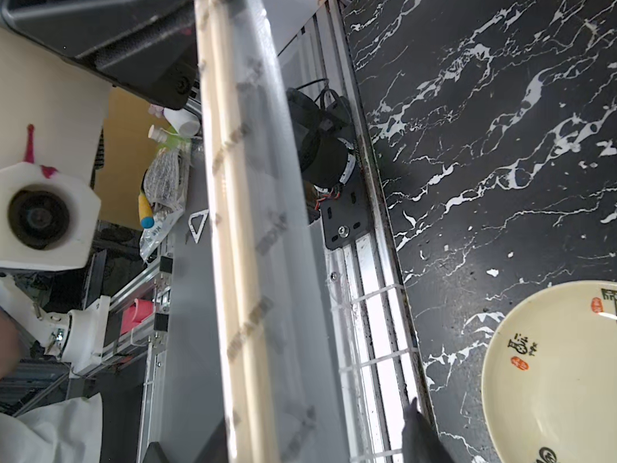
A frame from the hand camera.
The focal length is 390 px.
(1) gripper moves left: farther from the sticks near x=231, y=219?
Solution: no
(2) Looking at the picture, are the fingertips to the right or to the left of the sleeve near x=285, y=219?
Solution: right
